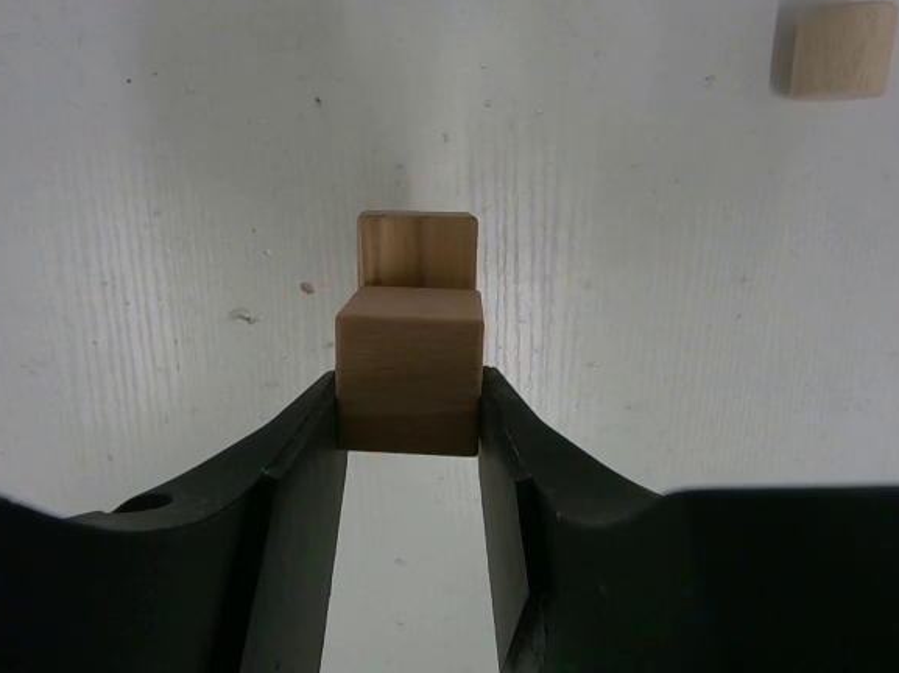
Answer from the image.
Making a collage where they overlap and the real depth order is kept, which of the tan wooden cube near (408, 368) or the tan wooden block near (845, 41) goes in front?
1. the tan wooden block
2. the tan wooden cube
=> 2. the tan wooden cube
Suppose the tan wooden cube near (408, 368) is rotated so it points at the tan wooden block near (845, 41). Does it then point right or left in the camera's view?
1. left
2. right
=> 2. right
If a ripple spread out evenly in all directions from the camera, which object would it pass first, the tan wooden block near (845, 41) or the tan wooden cube near (408, 368)?
1. the tan wooden cube
2. the tan wooden block
=> 1. the tan wooden cube
Suppose the image is rotated 180 degrees. Which of the tan wooden block near (845, 41) or the tan wooden cube near (408, 368) would end up nearer the top edge?
1. the tan wooden cube
2. the tan wooden block
=> 1. the tan wooden cube
Which side of the tan wooden block near (845, 41) is the inner side, facing the tan wooden cube near (408, 368), in the image, left or right?
1. left
2. right
=> 1. left
